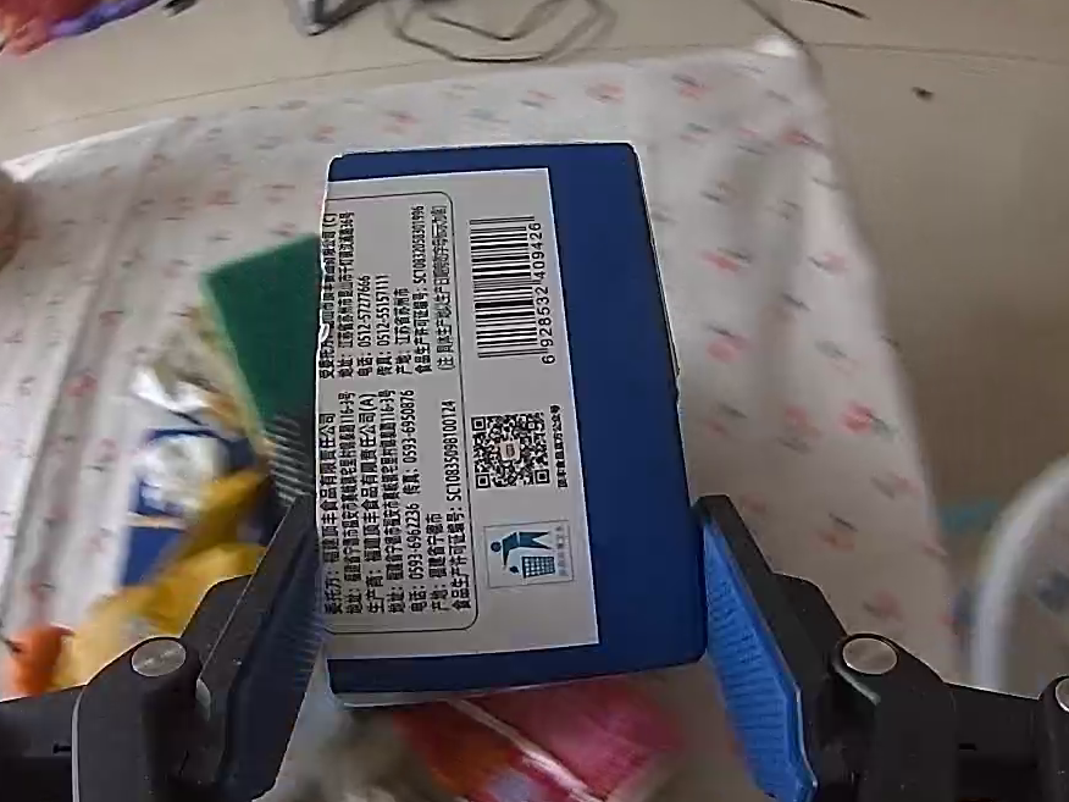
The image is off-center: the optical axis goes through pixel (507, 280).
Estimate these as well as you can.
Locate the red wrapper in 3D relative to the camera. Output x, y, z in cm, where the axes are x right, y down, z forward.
(0.9, 12.8, 19.7)

